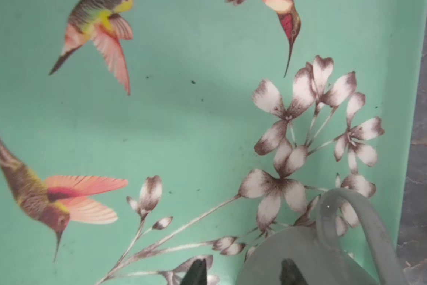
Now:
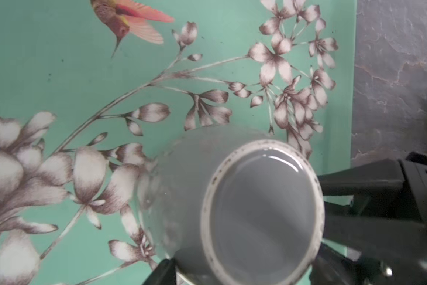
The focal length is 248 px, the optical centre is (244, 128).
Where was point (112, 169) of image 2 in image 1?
out of view
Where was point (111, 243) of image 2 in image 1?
out of view
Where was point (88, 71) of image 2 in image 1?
out of view
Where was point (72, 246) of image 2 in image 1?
out of view
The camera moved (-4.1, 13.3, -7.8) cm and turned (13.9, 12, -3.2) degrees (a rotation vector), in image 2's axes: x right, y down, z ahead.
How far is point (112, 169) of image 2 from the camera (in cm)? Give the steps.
Same point in image 1: out of view, so can't triangulate
Depth by eye: about 16.0 cm
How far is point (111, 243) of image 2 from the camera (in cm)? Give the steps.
Same point in image 1: out of view, so can't triangulate
Depth by eye: about 15.5 cm
